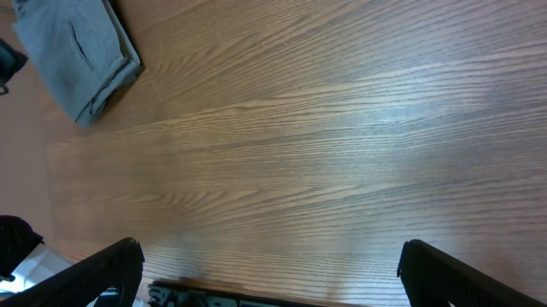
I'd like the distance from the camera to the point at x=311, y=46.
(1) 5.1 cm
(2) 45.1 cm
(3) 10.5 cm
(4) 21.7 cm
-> 2
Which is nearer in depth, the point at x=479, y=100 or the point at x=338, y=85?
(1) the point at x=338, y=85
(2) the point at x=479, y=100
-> 2
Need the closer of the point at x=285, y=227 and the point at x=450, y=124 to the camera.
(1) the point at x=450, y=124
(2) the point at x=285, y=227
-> 1
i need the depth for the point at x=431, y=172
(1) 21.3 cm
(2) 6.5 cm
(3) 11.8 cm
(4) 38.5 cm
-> 4
